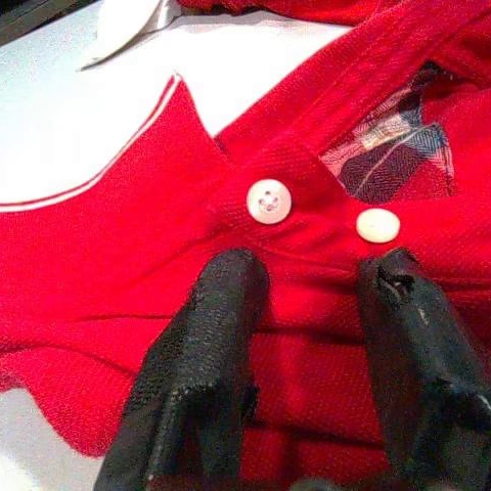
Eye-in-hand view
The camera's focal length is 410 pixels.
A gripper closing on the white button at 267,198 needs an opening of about 0.011 meters.
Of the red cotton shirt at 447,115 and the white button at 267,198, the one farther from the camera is the red cotton shirt.
